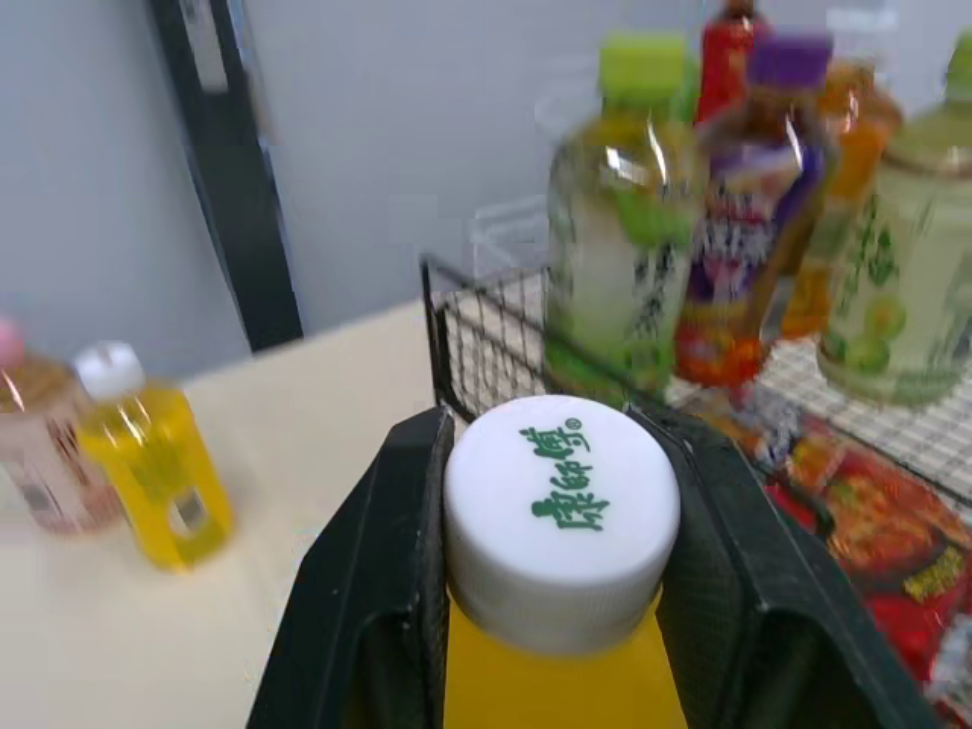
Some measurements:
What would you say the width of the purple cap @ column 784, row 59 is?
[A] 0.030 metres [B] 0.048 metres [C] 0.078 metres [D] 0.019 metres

[D] 0.019 metres

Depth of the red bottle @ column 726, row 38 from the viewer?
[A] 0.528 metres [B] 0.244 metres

[A] 0.528 metres

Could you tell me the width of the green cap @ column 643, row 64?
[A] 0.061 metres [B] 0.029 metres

[B] 0.029 metres

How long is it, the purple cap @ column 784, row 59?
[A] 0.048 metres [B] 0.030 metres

[B] 0.030 metres

